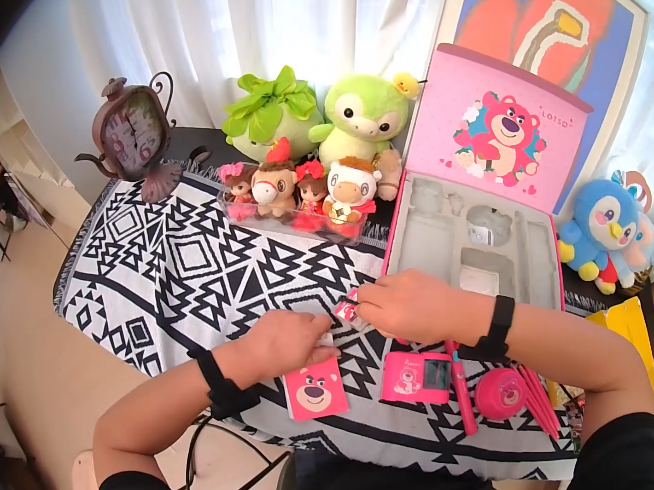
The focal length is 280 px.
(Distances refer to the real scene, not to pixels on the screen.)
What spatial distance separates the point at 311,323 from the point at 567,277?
1.704ft

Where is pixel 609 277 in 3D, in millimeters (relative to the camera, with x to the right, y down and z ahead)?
(602, 54, 378)

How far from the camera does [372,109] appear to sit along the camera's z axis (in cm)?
40.9

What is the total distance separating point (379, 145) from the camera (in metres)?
0.514

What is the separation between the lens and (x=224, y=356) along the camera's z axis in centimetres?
29.8

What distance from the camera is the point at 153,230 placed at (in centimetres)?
52.5

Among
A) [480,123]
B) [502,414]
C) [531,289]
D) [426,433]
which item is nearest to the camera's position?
[502,414]

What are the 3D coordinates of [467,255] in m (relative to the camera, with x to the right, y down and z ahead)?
(0.236, 0.015, 0.437)

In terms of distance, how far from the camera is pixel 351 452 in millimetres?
319

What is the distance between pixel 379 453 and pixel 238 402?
207mm

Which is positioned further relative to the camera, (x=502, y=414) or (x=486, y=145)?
(x=486, y=145)

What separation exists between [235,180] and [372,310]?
0.325 metres

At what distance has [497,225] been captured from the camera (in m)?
0.462

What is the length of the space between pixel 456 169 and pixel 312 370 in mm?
414

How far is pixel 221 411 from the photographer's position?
29.8cm

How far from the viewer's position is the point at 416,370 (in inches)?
12.91

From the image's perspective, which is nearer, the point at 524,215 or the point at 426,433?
the point at 426,433

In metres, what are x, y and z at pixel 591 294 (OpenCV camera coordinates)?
(0.568, 0.095, 0.407)

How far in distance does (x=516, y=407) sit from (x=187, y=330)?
0.519m

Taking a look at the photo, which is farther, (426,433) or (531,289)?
(531,289)

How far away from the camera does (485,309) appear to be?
259 millimetres

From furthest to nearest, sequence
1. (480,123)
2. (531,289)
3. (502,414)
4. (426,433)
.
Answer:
(480,123), (531,289), (426,433), (502,414)

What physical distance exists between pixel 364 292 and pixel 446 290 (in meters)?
0.097
